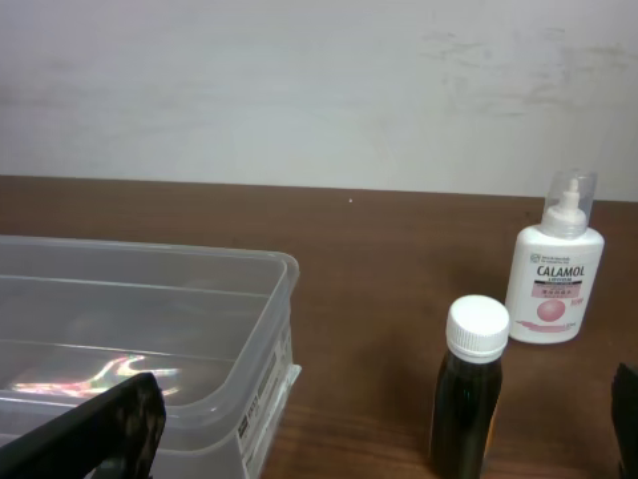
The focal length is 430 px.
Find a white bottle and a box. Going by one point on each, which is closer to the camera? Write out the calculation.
White bottle: pixel (557, 245), depth: about 30.2 cm
Box: pixel (79, 313), depth: about 33.6 cm
Compare the depths: 30.2 < 33.6
Closer to the camera: white bottle
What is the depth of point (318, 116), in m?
0.613
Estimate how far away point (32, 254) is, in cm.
31.0
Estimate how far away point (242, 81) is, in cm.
60.2
